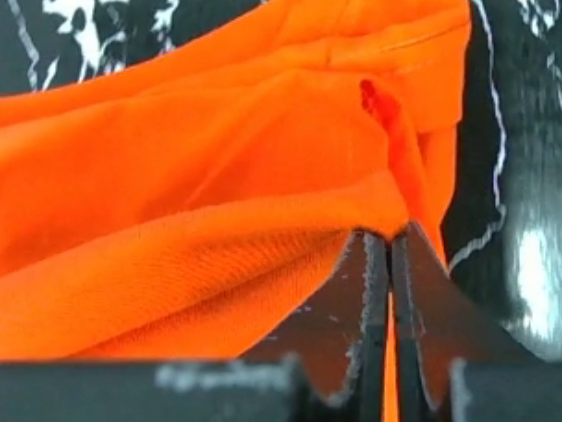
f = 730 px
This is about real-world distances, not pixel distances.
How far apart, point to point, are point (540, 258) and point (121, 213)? Just about 13.9cm.
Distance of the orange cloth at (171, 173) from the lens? 23.7cm.
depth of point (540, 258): Estimated at 24.0cm.
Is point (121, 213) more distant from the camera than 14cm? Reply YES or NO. YES
